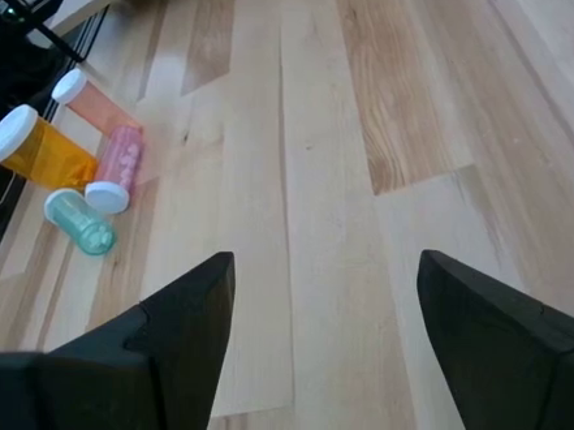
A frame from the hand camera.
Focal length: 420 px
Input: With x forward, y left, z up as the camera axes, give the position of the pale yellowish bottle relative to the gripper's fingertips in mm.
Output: (165, 184, 53)
